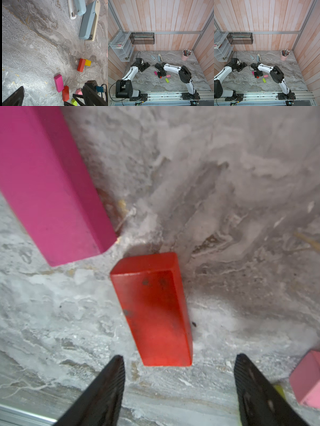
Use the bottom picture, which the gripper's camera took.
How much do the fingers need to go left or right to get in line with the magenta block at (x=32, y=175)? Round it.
Left 5 centimetres.

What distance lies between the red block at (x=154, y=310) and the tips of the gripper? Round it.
4 centimetres.

